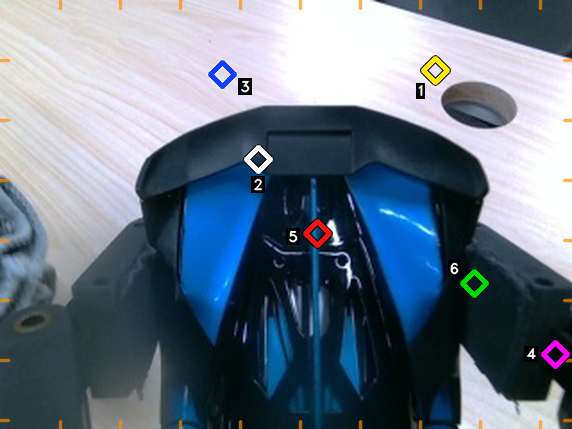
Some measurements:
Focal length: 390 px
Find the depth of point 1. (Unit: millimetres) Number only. 304
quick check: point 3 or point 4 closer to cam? point 4
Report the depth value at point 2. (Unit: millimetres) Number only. 77
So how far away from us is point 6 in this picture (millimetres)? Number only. 79
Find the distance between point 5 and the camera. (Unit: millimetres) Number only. 78
